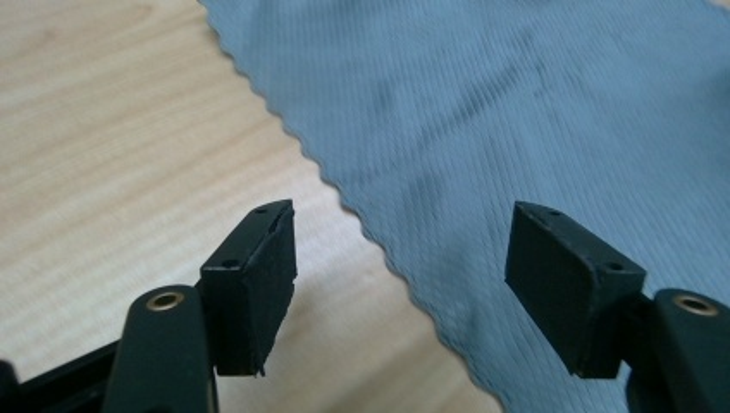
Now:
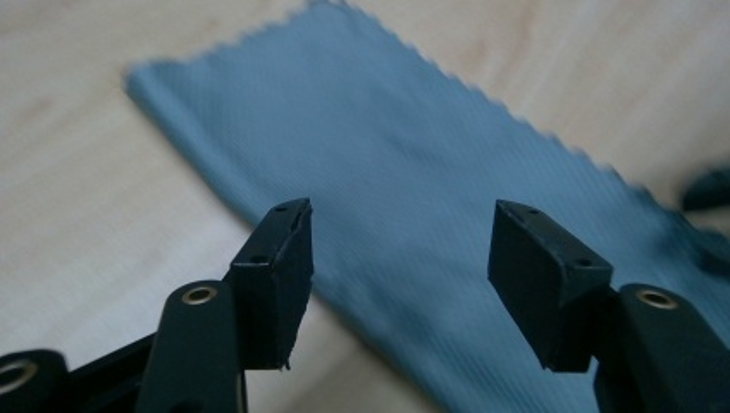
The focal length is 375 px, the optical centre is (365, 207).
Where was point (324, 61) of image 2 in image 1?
out of view
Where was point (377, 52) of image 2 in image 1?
out of view
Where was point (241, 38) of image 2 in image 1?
out of view
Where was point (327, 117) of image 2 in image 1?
[475, 16]
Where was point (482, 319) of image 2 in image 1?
[622, 173]
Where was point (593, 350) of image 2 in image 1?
on the gripper
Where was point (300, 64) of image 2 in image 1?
out of view
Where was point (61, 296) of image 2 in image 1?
[258, 102]
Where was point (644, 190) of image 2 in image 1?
out of view
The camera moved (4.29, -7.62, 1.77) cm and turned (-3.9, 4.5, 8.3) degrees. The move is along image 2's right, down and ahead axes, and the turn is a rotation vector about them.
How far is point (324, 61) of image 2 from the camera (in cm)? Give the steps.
In image 1: out of view, so can't triangulate
Estimated depth: about 18.4 cm
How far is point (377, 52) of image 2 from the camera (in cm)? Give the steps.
In image 1: out of view, so can't triangulate
Estimated depth: about 18.8 cm
